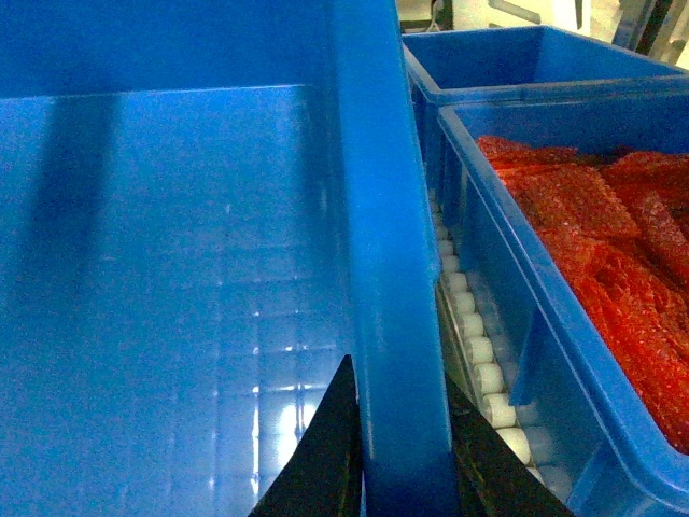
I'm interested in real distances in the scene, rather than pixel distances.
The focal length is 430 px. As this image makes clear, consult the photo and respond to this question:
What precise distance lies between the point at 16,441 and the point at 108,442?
1.84 inches

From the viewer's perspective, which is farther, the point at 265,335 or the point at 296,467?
the point at 265,335

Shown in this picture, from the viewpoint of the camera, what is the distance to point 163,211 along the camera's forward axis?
0.269 m

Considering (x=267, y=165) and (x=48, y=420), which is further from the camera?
(x=267, y=165)

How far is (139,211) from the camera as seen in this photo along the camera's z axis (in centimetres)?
26.8

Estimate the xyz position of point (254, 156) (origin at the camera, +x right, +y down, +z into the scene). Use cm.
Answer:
(-6.4, -7.3, 28.4)

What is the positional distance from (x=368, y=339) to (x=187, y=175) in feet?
0.790

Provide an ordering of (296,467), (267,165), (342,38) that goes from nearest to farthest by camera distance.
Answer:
1. (296,467)
2. (342,38)
3. (267,165)

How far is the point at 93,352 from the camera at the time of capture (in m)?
0.235

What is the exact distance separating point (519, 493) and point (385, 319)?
0.111ft

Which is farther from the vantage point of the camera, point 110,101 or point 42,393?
point 110,101

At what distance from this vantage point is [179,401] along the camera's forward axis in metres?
0.227

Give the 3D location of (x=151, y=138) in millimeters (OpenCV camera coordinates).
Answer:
(-134, -87, 289)

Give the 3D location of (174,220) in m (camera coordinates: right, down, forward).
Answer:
(-0.109, -0.029, 0.267)

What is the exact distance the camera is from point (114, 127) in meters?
0.291

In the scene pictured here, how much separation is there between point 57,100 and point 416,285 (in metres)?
0.332

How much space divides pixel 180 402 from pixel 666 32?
3.299 ft

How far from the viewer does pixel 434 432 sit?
0.074m

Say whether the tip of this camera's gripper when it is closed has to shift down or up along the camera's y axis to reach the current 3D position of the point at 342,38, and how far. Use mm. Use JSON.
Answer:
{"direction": "up", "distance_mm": 76}

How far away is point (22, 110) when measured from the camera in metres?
0.296

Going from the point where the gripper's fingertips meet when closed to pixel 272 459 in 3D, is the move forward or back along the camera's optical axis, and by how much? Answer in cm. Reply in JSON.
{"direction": "forward", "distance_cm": 11.5}

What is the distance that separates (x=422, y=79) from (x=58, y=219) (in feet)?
1.637

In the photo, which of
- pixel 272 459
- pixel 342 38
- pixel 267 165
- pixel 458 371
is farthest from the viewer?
pixel 458 371

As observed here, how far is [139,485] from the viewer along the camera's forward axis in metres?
0.211

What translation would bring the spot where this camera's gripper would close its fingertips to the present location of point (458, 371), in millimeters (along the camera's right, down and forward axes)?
(94, 78, 319)

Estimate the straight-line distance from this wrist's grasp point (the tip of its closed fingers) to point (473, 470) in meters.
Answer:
0.034

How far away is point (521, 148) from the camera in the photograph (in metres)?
0.542
